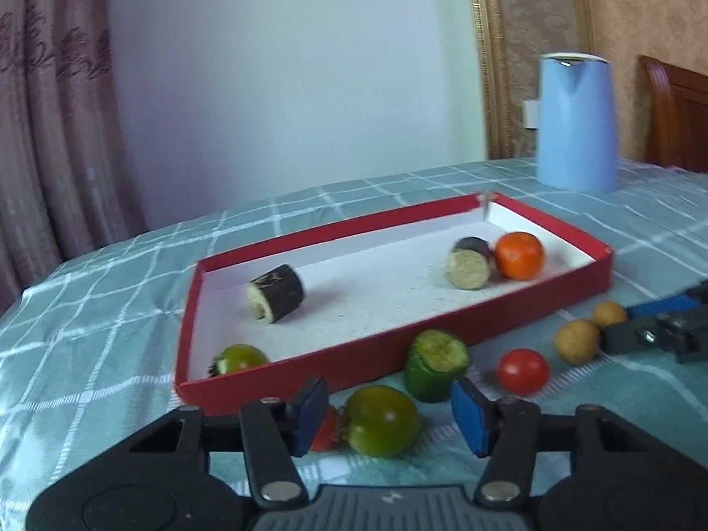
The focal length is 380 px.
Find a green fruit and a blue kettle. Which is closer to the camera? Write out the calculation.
Green fruit: at (381, 418), depth ≈ 15.2 cm
Blue kettle: at (576, 152), depth ≈ 51.5 cm
Depths: 15.2 < 51.5
Closer to the camera: green fruit
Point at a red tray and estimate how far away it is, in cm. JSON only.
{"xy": [372, 272], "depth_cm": 33.0}
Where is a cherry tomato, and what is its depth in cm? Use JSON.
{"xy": [517, 252], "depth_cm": 28.4}
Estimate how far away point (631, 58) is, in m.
0.928
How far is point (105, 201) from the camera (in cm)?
96.1
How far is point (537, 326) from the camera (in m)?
0.239
